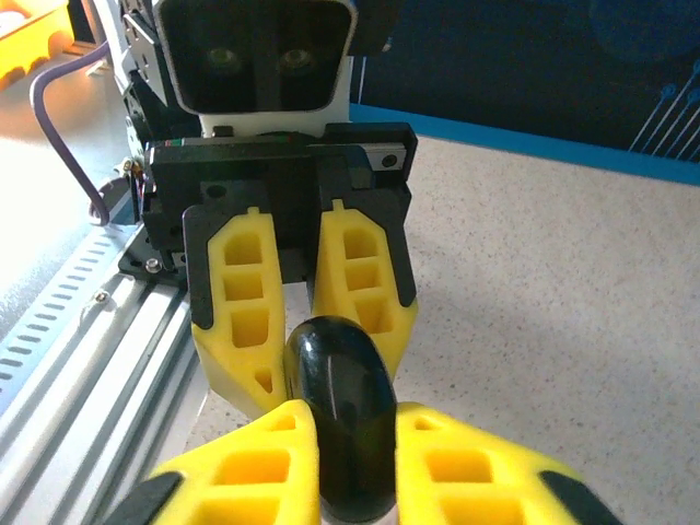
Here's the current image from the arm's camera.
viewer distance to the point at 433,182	541 mm
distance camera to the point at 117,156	509 mm
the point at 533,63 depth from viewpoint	597 mm
